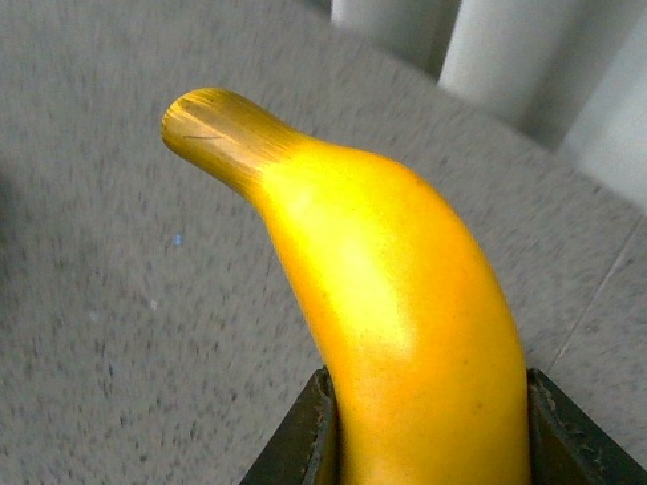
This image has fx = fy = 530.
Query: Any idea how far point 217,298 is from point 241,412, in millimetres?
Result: About 53 millimetres.
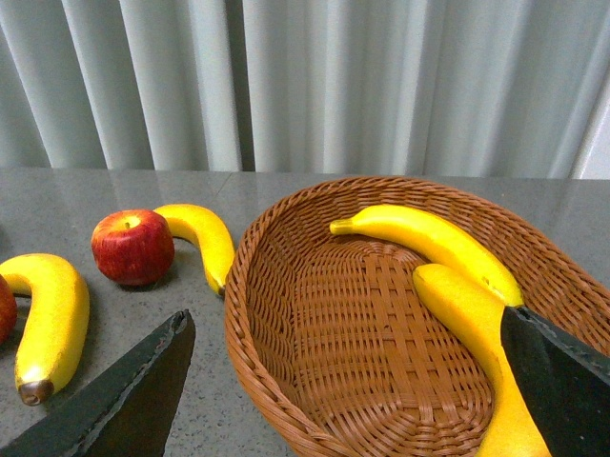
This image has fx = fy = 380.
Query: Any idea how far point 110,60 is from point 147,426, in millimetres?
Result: About 645 millimetres.
